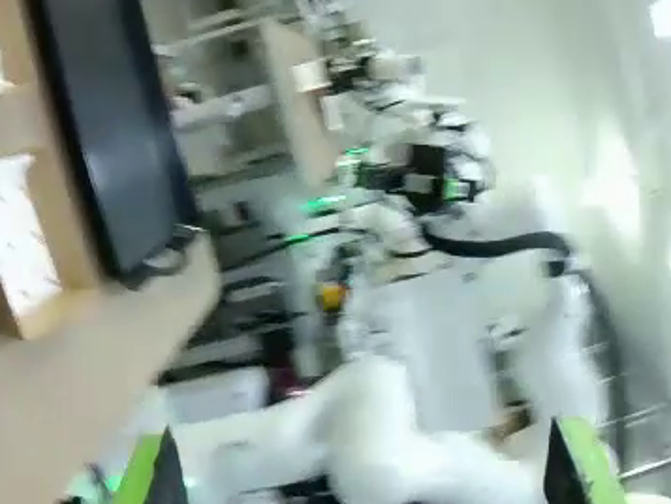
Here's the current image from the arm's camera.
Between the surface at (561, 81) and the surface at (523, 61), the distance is 0.31 m.
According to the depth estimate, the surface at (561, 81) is 4.51 m from the camera.
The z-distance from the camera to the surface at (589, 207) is 4.75 m.
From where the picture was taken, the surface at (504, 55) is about 4.50 m away.
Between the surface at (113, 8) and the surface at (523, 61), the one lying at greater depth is the surface at (523, 61).
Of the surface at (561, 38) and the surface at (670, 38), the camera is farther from the surface at (561, 38).
